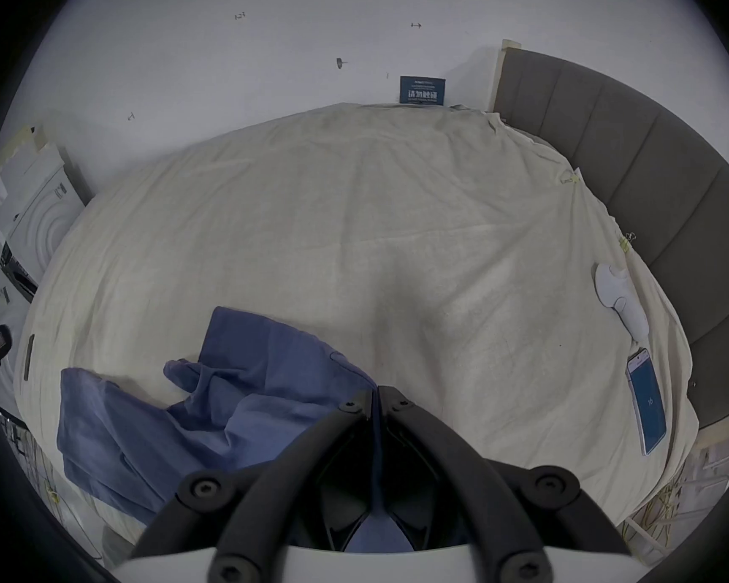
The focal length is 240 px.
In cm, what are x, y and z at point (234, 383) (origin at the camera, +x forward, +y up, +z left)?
(21.2, -9.4, 13.4)

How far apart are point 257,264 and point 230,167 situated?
0.36m

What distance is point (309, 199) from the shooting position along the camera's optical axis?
362 millimetres

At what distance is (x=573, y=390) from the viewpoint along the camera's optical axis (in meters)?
0.18

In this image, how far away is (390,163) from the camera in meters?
0.41

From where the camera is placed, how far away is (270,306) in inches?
10.34

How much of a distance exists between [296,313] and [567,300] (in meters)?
0.33

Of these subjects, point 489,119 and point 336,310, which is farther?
point 489,119

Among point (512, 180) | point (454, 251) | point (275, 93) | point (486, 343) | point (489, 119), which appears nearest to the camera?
point (486, 343)

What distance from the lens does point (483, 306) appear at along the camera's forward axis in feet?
0.80

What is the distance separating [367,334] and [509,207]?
0.984ft

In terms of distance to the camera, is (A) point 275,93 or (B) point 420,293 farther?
(A) point 275,93

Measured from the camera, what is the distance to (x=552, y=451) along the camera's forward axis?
154 mm

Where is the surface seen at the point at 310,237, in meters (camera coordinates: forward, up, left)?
(0.315, 0.073, 0.074)

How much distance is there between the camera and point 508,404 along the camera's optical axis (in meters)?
0.19

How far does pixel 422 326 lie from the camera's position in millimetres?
240

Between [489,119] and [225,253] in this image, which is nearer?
[225,253]

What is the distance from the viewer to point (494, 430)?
0.18 metres

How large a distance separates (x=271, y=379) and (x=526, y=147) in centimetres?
70.2

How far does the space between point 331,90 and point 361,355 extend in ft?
3.10

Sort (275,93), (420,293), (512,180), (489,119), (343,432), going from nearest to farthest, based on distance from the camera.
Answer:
(343,432) < (420,293) < (512,180) < (489,119) < (275,93)

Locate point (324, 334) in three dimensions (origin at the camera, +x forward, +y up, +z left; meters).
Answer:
(0.243, -0.044, 0.041)

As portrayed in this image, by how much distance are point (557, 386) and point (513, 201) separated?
29.2 cm
